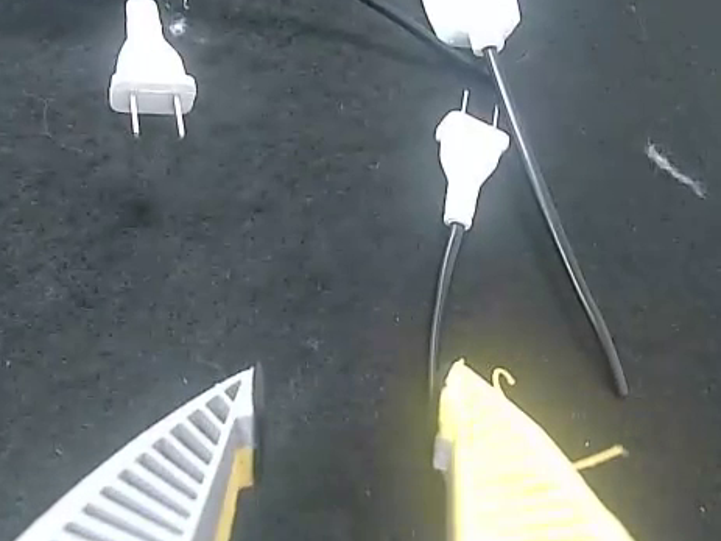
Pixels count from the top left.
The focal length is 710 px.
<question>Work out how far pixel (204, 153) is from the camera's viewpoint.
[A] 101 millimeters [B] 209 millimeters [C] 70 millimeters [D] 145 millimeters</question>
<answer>[B]</answer>
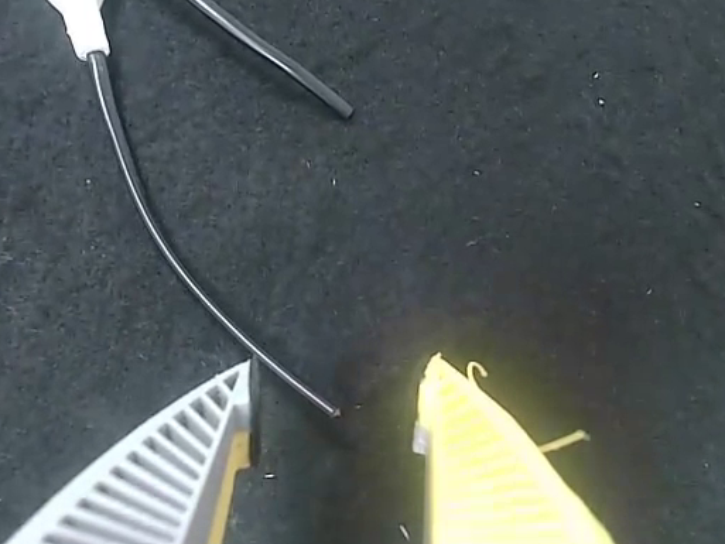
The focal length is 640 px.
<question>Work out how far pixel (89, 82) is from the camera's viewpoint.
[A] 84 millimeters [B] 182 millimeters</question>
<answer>[B]</answer>
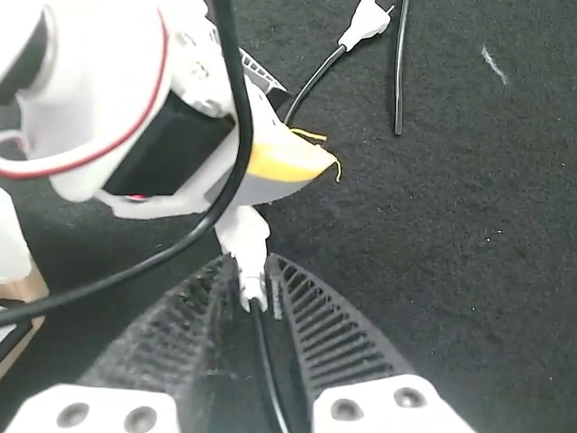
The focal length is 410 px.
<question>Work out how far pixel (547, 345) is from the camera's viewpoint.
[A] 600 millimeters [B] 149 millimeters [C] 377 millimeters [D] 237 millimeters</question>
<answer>[D]</answer>
